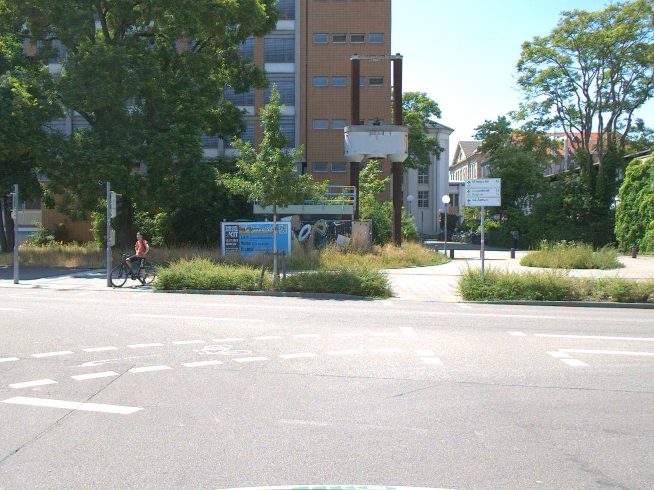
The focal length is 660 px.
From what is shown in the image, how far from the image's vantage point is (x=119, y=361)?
8805 millimetres

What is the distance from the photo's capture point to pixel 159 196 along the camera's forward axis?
3176 cm

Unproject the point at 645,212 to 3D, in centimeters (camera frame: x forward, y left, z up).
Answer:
(3892, -1853, 178)

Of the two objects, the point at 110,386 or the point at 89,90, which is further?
the point at 89,90

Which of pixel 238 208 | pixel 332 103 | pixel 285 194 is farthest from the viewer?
pixel 332 103

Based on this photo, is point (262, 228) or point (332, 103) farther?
point (332, 103)

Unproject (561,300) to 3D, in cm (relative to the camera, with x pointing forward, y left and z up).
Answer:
(1799, -632, -143)

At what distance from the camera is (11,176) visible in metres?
31.2

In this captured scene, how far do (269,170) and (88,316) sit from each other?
25.8ft

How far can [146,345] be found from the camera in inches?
400

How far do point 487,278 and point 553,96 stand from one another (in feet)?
122

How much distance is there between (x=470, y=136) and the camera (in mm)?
57678

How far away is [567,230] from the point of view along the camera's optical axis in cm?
4894

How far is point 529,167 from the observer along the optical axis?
54.2m

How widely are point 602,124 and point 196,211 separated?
29531mm

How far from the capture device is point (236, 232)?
101ft

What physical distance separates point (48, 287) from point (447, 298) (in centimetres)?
1386

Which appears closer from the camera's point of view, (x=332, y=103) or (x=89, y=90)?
(x=89, y=90)

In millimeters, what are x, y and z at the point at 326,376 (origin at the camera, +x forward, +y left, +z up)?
(7848, 7, -1491)

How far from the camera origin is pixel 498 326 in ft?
43.4

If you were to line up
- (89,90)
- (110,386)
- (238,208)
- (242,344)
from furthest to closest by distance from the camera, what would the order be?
(238,208), (89,90), (242,344), (110,386)

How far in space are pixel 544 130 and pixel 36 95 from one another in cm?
3674

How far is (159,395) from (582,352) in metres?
6.38
